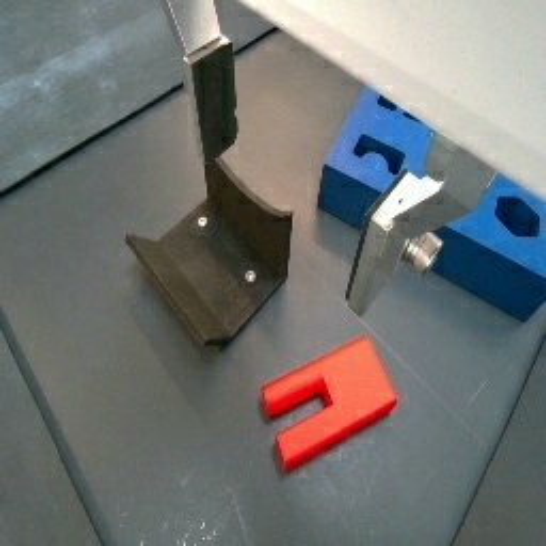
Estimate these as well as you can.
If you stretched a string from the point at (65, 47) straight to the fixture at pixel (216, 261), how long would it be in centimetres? 29.1 cm.
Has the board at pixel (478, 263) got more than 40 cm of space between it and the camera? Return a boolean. False
